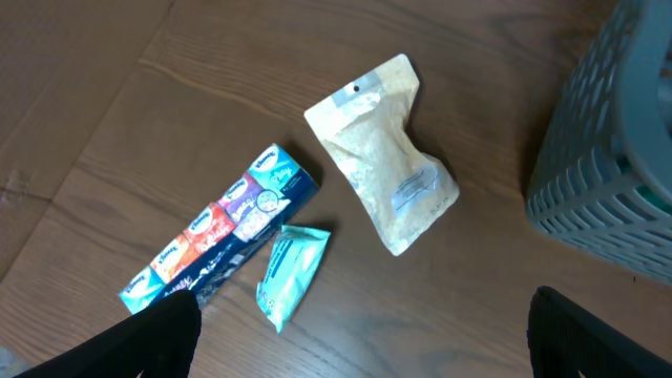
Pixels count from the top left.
[request] If the photo were cut along a vertical line running between the teal packet at (299, 246) and the beige pouch at (404, 185), which piece would hold the beige pouch at (404, 185), the left or right one?
Options: left | right
[reply] right
[request] A guess about which side of the beige pouch at (404, 185) the teal packet at (299, 246) is on turned out incorrect. Which side was guessed, left or right?
Options: right | left
[reply] right
[request] In a y-up frame laid over the photo, is the y component of the offset vector from the beige pouch at (404, 185) toward the teal packet at (299, 246) positive or negative?
Options: negative | positive
[reply] negative
